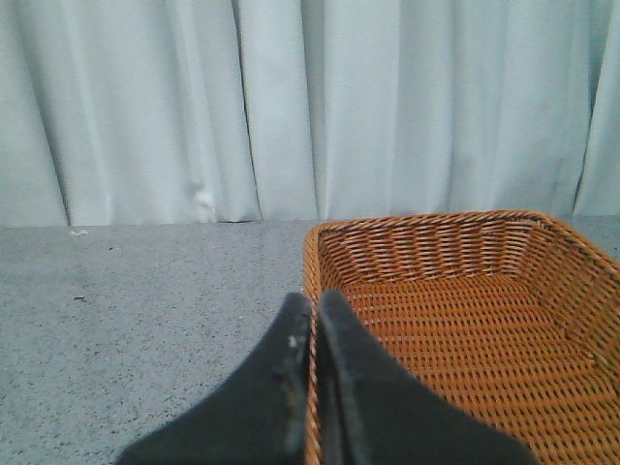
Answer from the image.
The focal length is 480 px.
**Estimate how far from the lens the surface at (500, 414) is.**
30.9 cm

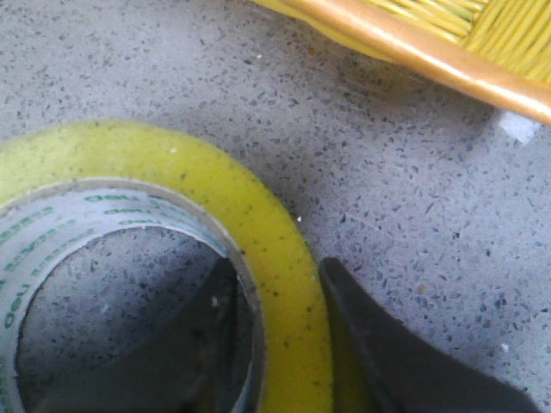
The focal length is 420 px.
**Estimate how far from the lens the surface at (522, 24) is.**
14.7 cm

